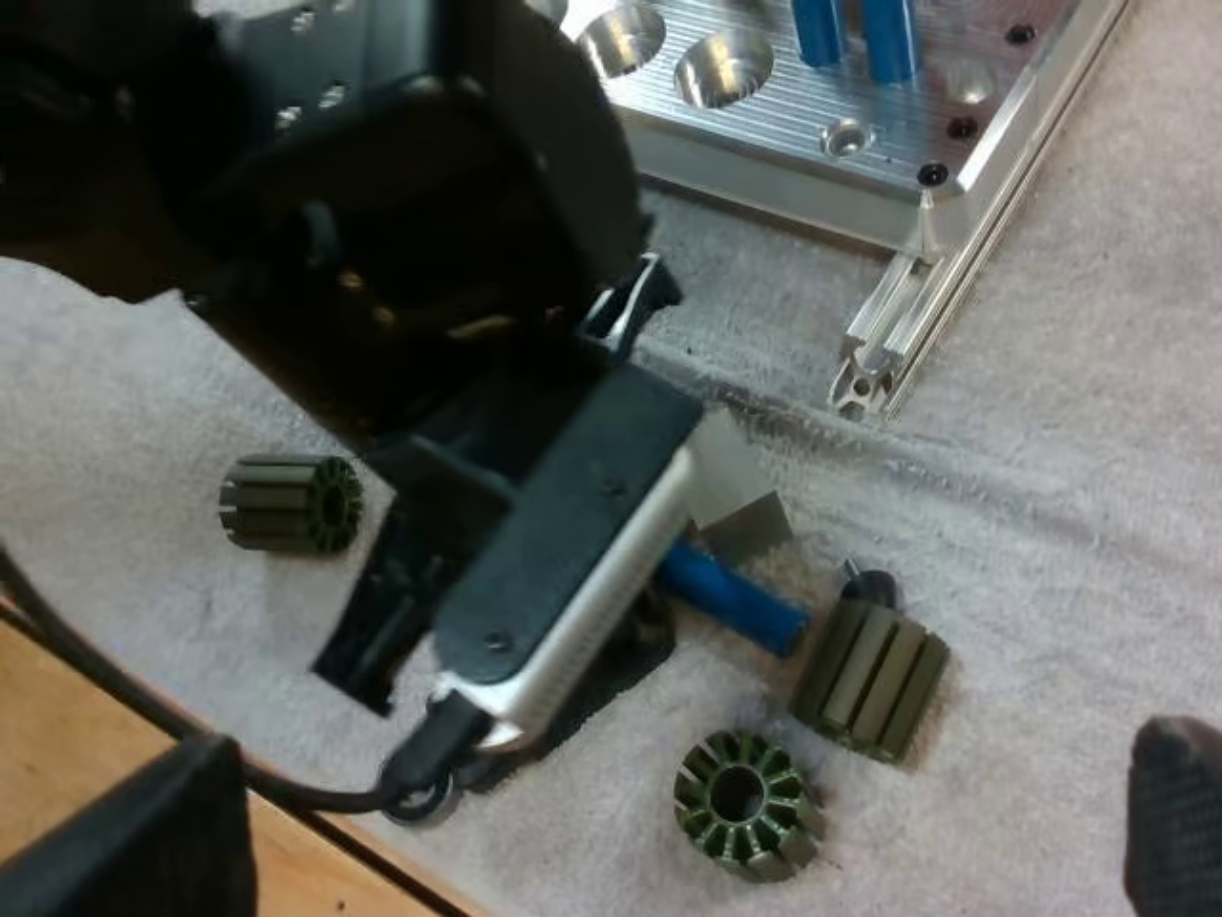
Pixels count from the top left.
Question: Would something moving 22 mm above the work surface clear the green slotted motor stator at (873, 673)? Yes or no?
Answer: No

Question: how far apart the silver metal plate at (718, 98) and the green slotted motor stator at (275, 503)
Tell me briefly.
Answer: About 239 mm.

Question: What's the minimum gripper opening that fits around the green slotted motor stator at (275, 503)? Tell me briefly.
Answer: 38 mm

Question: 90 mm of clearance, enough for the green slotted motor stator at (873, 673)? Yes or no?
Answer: Yes

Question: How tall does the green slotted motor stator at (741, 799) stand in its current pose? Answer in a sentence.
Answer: I'd say 41 mm.

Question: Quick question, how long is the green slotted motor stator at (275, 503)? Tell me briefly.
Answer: Roughly 56 mm.

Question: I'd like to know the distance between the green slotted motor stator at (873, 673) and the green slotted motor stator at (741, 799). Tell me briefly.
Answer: 57 mm

